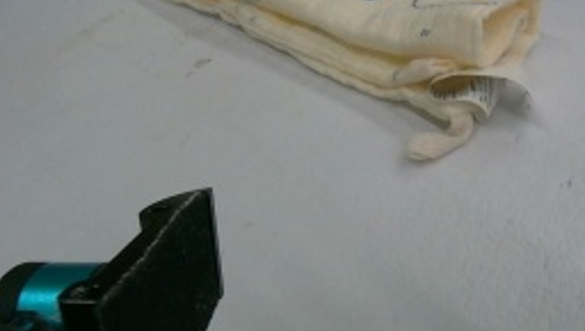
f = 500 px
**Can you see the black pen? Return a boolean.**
false

**Guess how far the white label is from the lens.**
It's about 7.2 inches away.

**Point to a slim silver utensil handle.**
I can't tell, because I don't see any slim silver utensil handle.

